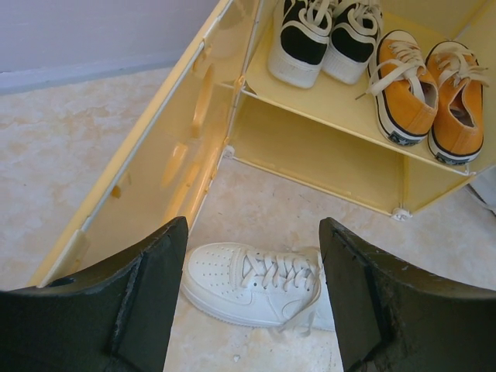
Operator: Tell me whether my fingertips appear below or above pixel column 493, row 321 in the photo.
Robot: Above.
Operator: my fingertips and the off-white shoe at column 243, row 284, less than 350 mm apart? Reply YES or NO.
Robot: YES.
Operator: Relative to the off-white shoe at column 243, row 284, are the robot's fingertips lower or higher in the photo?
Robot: Higher.
